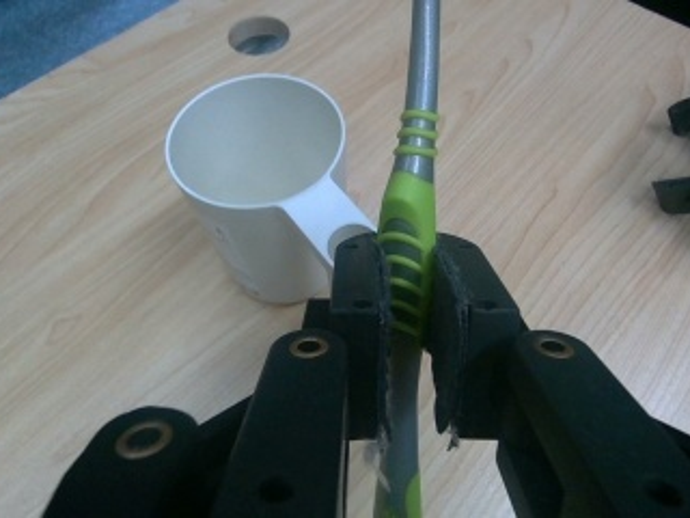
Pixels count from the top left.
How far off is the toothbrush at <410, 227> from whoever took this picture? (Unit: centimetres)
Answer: 9.8
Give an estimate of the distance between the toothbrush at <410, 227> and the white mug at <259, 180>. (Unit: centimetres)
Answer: 17.6
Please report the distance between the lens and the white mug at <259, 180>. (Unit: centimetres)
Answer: 25.9
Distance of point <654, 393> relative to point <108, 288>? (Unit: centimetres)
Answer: 30.2
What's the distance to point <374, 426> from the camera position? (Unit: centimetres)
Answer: 8.2
